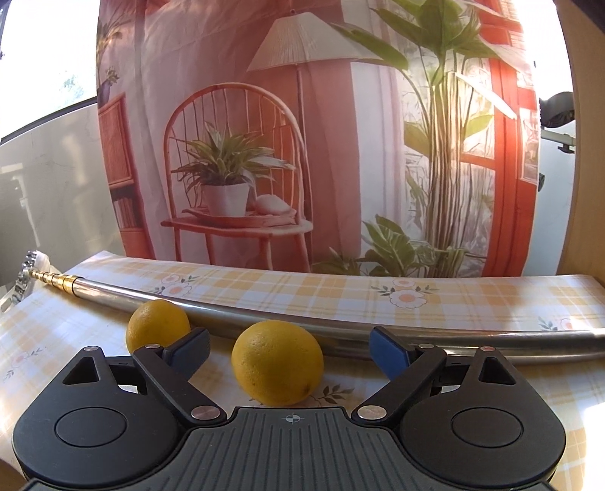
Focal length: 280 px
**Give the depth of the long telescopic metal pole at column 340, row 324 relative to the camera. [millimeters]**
I'd estimate 200 mm.

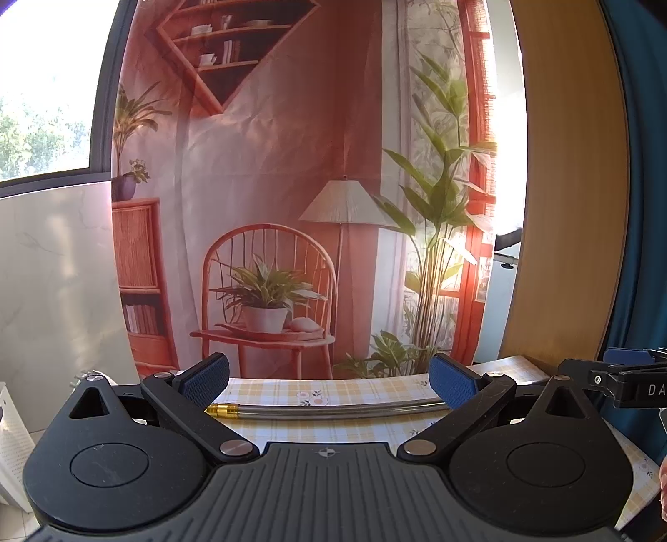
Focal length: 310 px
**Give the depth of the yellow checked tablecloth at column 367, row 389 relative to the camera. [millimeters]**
I'd estimate 648 mm.

